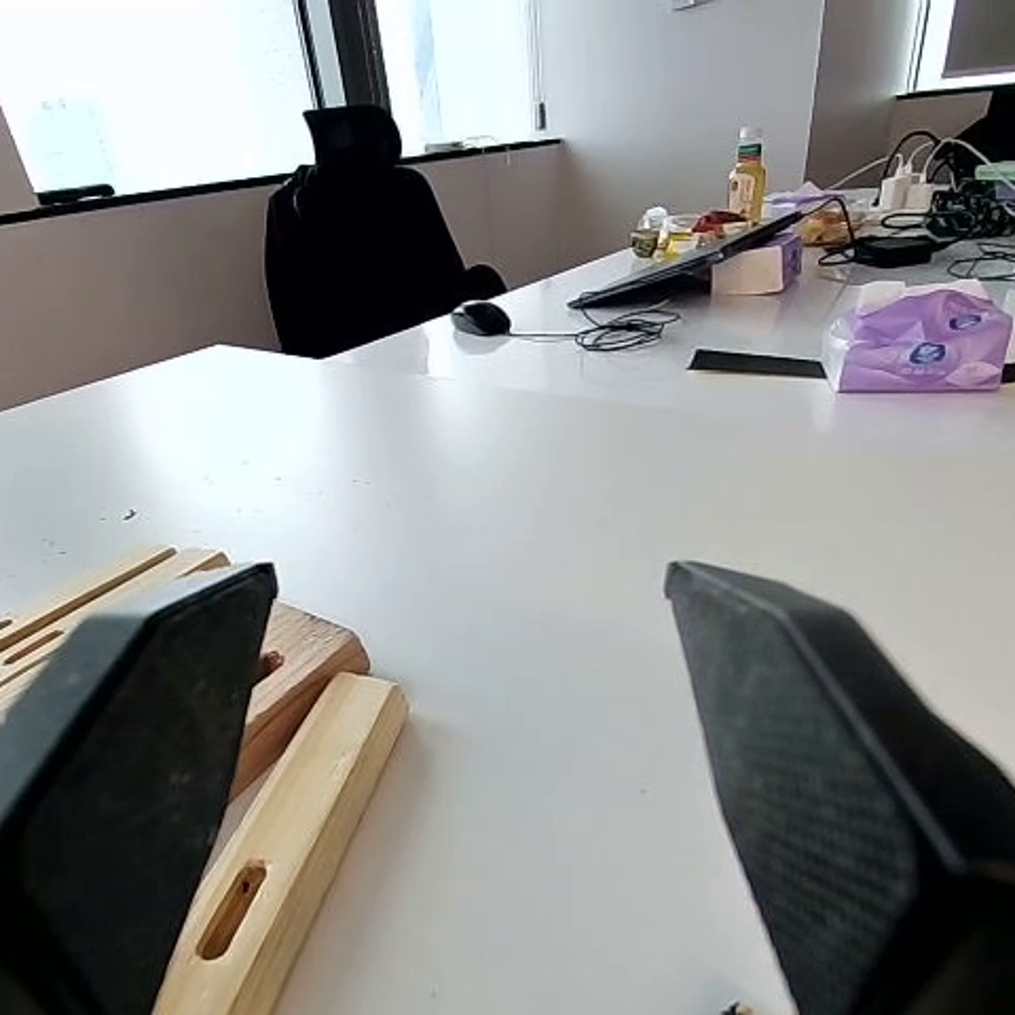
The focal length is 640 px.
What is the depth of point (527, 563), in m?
0.40
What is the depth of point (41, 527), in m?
0.52
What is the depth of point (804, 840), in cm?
6.8
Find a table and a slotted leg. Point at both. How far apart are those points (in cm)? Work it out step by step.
Table: pixel (567, 464), depth ≈ 50.8 cm
Slotted leg: pixel (286, 838), depth ≈ 22.3 cm
Gap across the image ≈ 21.2 cm
Depth gap = 50.8 − 22.3 = 28.5 cm
Distance = √(gap across the image² + depth gap²) = √(21.2² + 28.5²) = 35.5 cm
